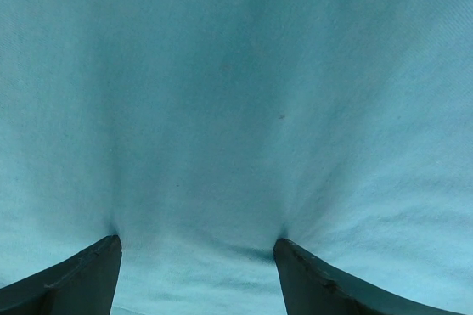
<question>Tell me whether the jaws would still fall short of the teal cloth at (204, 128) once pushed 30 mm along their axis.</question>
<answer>no</answer>
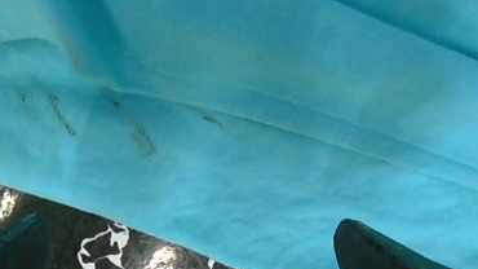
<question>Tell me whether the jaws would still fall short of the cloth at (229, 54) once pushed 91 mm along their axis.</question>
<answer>no</answer>
